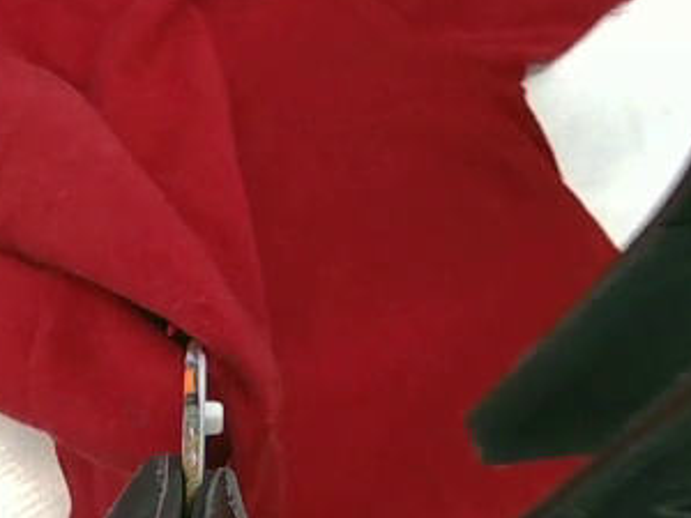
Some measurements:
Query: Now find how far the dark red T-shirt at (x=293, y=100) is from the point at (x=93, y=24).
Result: I'd say 9.0 centimetres.
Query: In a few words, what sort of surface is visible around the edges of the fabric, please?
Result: A white or pale surface
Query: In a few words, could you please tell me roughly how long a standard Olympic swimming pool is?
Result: 50 metres long
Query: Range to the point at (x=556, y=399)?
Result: It's 22.2 centimetres away.
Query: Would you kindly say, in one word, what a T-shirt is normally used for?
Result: Wearing
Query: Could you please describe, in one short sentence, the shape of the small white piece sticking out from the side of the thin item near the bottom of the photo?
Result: It is a short, stubby shape with a rounded end.
